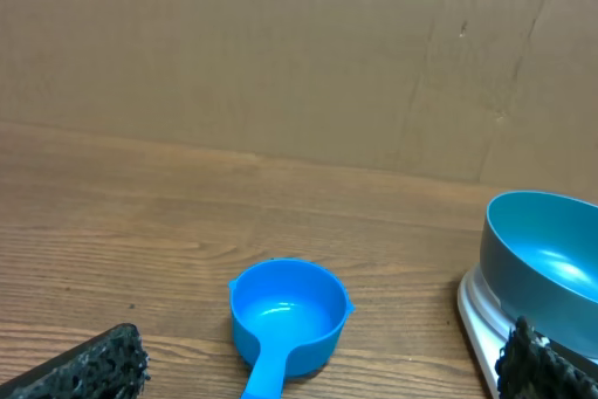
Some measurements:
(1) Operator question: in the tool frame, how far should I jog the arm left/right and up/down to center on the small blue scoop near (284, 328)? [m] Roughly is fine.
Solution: left by 0.04 m and down by 0.14 m
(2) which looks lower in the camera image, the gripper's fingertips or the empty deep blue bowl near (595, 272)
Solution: the gripper's fingertips
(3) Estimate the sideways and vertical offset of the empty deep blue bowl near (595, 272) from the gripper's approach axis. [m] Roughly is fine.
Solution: right by 0.25 m and down by 0.14 m
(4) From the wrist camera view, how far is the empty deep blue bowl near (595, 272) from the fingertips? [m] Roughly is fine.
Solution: 0.37 m
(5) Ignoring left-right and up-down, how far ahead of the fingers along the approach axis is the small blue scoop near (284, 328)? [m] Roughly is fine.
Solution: 0.16 m
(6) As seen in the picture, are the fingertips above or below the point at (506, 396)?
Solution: above
